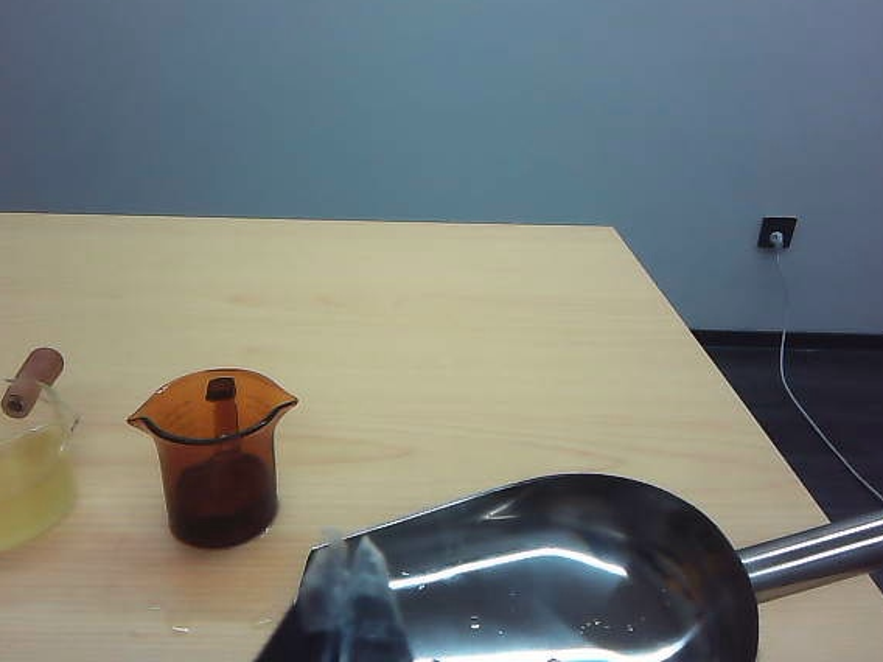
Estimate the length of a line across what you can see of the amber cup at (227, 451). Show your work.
True size ≈ 8.2 cm
Edges: (196, 372), (260, 533)
Size in the image = √((260 − 196)² + (533 − 372)²) = 173 px
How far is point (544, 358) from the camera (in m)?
0.49
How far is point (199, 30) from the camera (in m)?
1.62
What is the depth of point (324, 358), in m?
0.48
